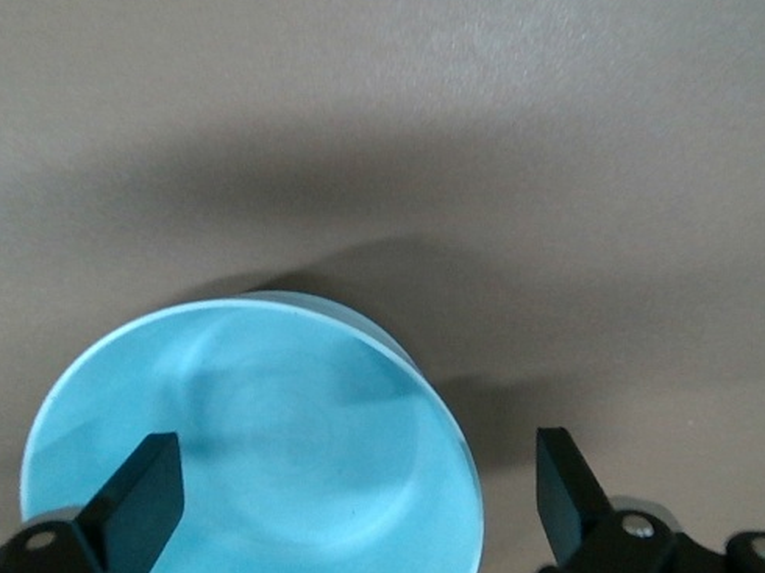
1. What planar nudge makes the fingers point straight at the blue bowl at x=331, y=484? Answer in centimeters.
1.2 left, 3.1 down
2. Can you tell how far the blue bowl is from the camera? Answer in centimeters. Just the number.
20.2
